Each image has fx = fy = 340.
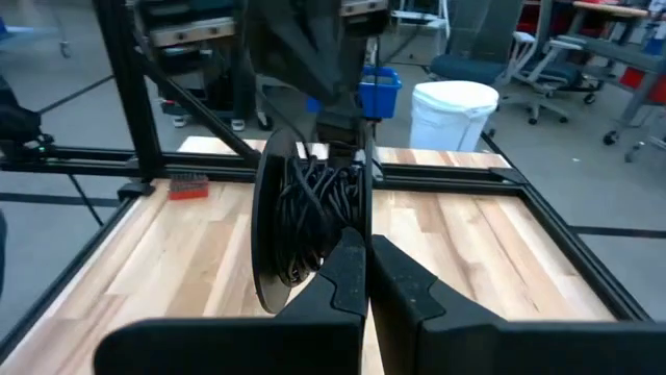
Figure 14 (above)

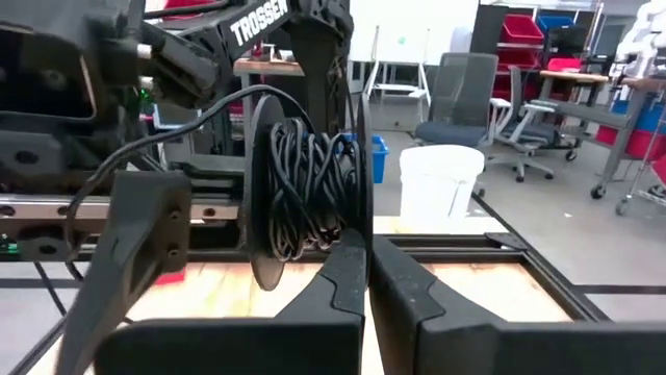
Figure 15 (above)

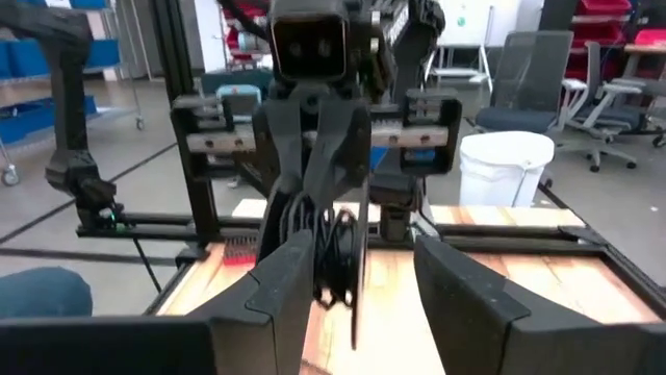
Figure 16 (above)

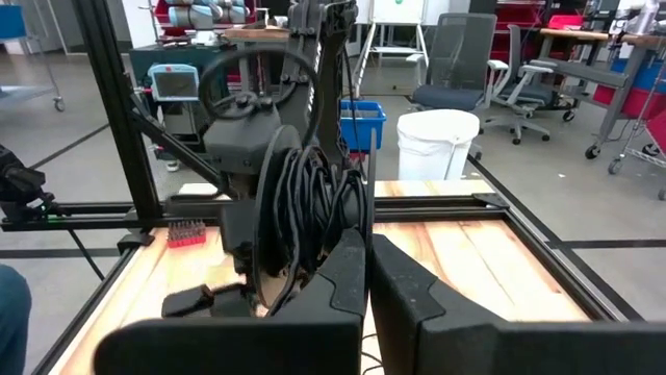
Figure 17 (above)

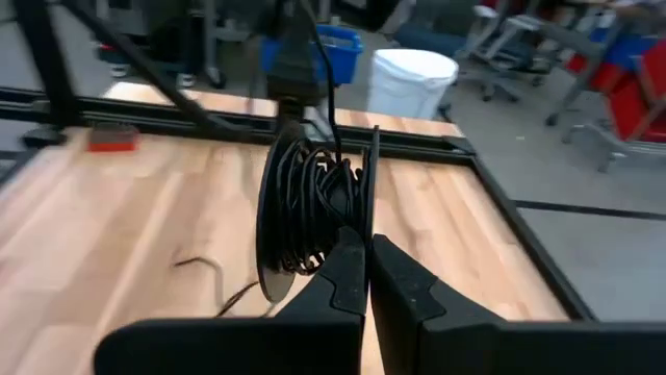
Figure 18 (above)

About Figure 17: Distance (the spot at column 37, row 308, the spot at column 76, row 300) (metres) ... 0.14
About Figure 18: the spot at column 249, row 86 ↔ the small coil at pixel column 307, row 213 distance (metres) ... 2.50
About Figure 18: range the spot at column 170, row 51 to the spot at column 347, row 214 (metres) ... 2.67
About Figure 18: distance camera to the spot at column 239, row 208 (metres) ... 0.47
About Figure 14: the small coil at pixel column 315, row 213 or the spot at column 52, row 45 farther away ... spot at column 52, row 45
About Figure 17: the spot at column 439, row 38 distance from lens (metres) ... 2.87
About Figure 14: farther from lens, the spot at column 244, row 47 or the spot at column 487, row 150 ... spot at column 487, row 150
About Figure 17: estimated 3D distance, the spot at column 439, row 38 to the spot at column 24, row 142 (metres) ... 3.72
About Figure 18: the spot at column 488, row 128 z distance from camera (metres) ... 2.70
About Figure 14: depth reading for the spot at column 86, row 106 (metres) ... 2.64
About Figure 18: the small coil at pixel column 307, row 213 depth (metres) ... 0.13
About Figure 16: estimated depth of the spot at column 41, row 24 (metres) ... 0.56
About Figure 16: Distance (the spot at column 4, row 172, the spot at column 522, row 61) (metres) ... 4.24
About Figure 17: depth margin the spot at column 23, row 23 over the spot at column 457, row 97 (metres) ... 0.77
